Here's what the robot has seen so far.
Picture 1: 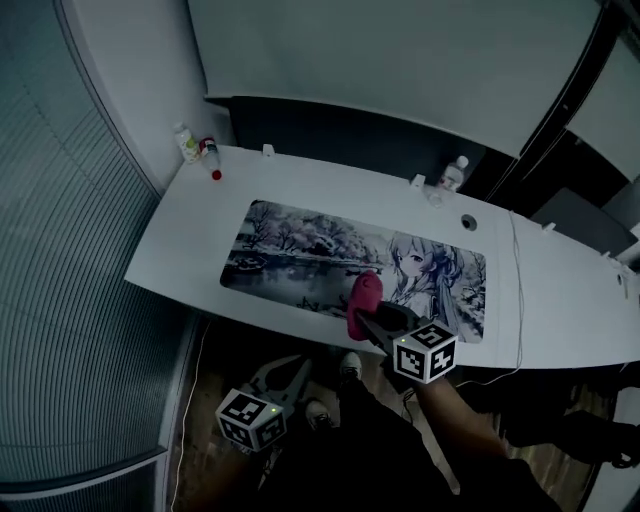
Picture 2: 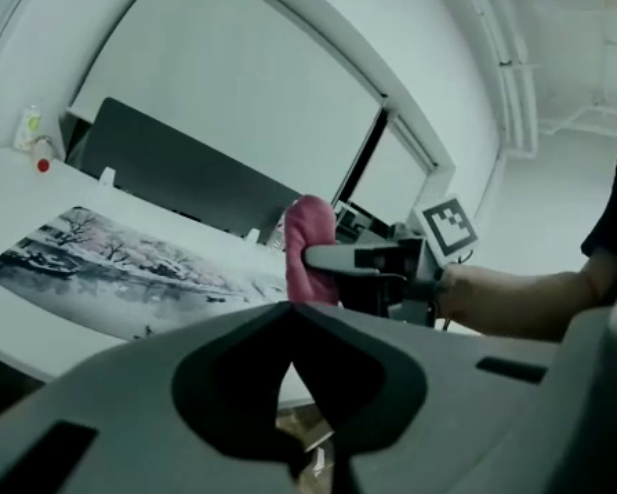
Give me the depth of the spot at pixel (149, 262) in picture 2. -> 35.5 centimetres
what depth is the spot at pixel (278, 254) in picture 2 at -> 81.1 centimetres
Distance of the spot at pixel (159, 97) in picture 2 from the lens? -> 53.3 centimetres
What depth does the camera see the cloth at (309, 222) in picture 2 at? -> 23.9 centimetres
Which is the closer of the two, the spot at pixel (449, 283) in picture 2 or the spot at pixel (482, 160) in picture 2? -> the spot at pixel (449, 283) in picture 2
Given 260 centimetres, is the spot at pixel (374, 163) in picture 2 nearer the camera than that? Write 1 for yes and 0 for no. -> 1
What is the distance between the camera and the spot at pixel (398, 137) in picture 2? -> 123.7 centimetres
